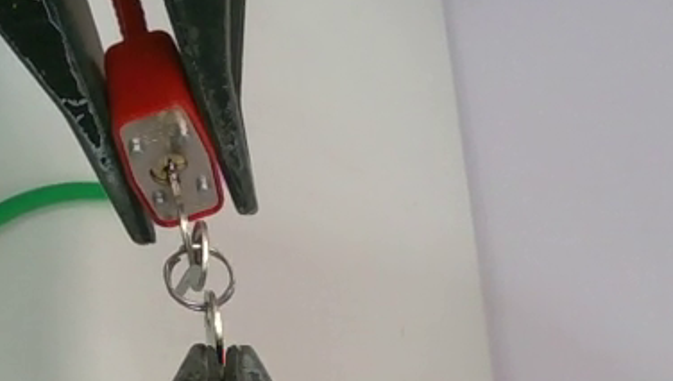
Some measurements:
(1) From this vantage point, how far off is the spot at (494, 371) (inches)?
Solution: 33.6 in.
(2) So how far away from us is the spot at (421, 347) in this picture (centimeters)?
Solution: 74.2 cm.
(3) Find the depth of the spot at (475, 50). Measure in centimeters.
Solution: 97.1 cm.
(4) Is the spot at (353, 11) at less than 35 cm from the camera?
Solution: Nope.
